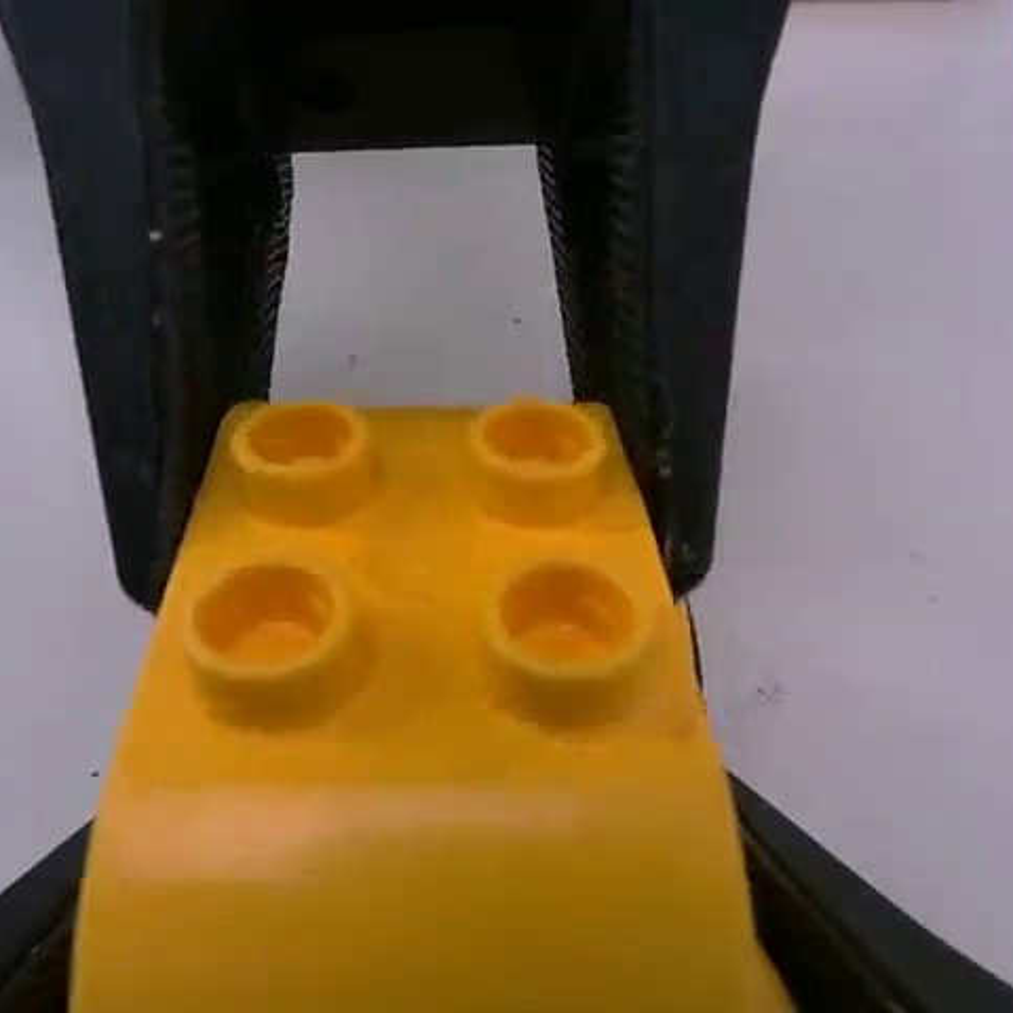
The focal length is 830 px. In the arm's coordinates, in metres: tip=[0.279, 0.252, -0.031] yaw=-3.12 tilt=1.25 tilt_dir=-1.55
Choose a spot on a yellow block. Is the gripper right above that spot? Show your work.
Yellow block: at (414, 741)
Going straight down, the gripper lands at: (445, 819)
Offset right in the image: about -0.001 m
Offset up in the image: about -0.014 m, ignoring height (the point only appears above the landing spot because of the viewpoint)
Image right, in the arm's axes = (cos(yaw), sin(yaw)) = (cos(-3.12), sin(-3.12)) = (-1.000, -0.022)
Image up, in the arm's axes = (-sin(yaw), cos(yaw)) = (0.022, -1.000)
Move = offset right * image right + offset up * image up = -0.001 * (-1.000, -0.022) + (-0.014) * (0.022, -1.000) = (0.001, 0.014) m
New position = tip + move = (0.279, 0.252) + (0.001, 0.014) = (0.280, 0.266) m
Length of the move = sqrt(0.001^2 + 0.014^2) = 0.014 m
Lined up (within 0.02 m)? 0.014 < 0.02, so yes
